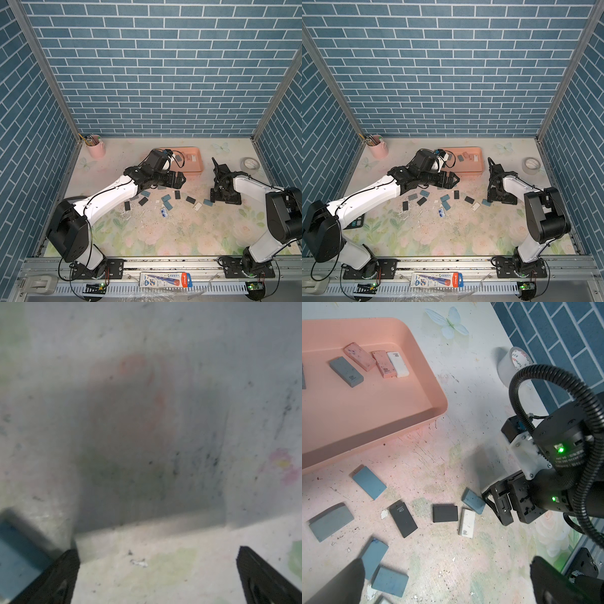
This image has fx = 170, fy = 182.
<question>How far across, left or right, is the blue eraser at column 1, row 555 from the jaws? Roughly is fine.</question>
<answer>Measured left/right from the fingertips, the blue eraser at column 1, row 555 sits 7 cm to the left.</answer>
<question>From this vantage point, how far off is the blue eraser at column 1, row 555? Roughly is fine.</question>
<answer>Seen from the camera, the blue eraser at column 1, row 555 lies at a depth of 8 cm.</answer>
